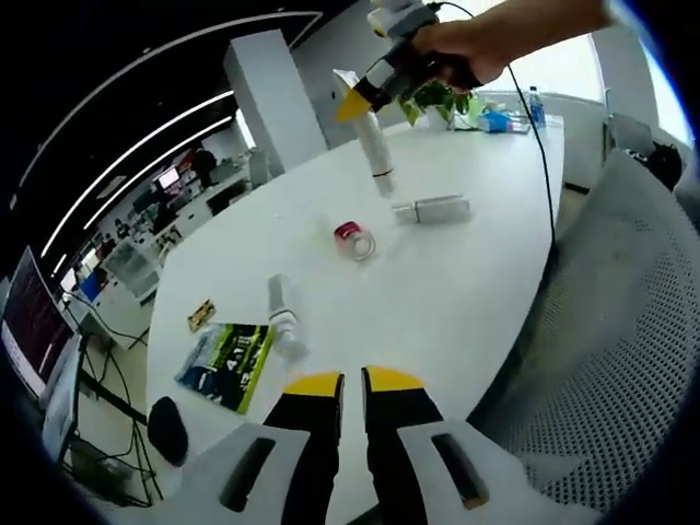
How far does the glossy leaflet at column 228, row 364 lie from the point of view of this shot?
~23.3 centimeters.
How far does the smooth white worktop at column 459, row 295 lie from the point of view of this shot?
~22.1 centimeters.
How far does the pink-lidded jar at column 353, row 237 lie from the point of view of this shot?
~31.1 centimeters.
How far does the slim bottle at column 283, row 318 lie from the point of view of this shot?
~23.8 centimeters.
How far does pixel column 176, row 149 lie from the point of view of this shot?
~362.3 centimeters.
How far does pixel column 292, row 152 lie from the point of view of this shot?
~266.6 centimeters.
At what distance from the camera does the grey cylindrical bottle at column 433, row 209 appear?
~32.4 centimeters.
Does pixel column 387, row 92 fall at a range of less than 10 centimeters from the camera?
No.
